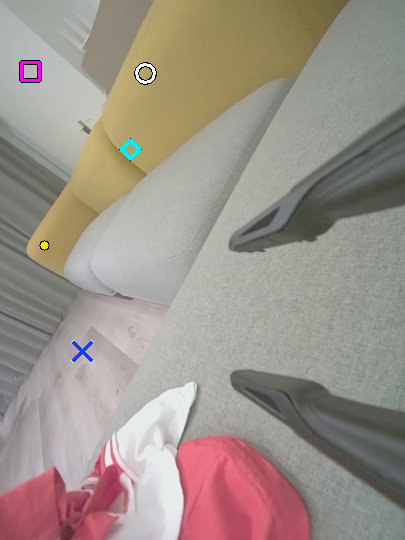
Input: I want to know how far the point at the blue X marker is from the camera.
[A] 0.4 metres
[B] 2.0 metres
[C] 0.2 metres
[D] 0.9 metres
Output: [B] 2.0 metres
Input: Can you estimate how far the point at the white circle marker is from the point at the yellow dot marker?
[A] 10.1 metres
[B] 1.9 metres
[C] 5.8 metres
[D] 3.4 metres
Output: [B] 1.9 metres
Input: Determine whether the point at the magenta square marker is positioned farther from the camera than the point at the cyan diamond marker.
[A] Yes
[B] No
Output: [A] Yes
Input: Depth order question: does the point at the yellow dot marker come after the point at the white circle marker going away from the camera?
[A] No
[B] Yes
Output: [B] Yes
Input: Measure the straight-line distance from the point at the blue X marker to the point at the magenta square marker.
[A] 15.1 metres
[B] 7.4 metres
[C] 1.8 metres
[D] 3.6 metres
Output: [C] 1.8 metres
